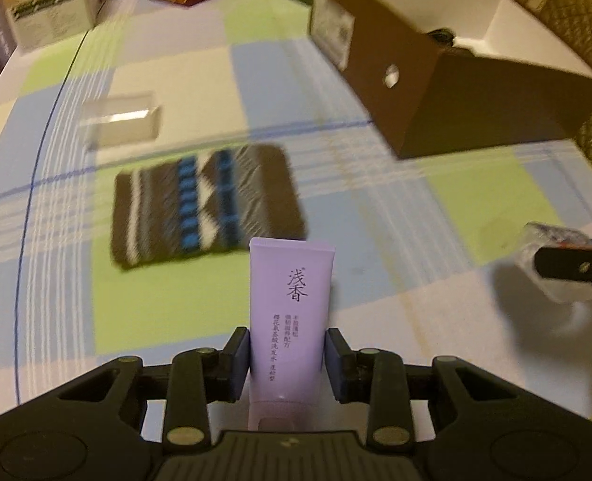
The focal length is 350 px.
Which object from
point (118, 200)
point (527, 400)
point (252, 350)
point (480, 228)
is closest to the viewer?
point (527, 400)

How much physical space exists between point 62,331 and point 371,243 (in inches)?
9.47

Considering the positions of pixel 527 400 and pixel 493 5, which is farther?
pixel 493 5

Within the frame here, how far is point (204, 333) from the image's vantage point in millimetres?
219

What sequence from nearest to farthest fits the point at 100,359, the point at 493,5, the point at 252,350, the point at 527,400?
the point at 527,400 → the point at 252,350 → the point at 100,359 → the point at 493,5

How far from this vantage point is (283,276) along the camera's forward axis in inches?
5.86

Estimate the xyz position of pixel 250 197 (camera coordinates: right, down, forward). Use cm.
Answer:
(-3.2, -3.1, 25.2)

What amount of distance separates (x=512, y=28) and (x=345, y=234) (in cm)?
49.9

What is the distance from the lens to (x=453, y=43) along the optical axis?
0.440 metres

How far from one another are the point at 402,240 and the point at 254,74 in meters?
0.245

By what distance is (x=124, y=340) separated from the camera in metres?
0.210

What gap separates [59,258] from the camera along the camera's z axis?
23.4 cm

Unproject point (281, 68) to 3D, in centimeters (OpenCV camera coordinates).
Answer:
(-1.7, -20.0, 37.4)

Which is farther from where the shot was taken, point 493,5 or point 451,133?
point 493,5

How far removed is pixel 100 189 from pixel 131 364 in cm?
23.4

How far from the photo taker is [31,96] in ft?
1.080

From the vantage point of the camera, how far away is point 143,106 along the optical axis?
29.2cm

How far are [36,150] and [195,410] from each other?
14.01 inches

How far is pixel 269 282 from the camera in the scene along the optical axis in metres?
0.148

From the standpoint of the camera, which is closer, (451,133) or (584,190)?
(451,133)

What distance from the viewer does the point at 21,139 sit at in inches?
11.51

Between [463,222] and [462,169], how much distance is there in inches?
2.68

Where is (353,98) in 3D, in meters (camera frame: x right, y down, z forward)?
(0.063, -0.153, 0.357)
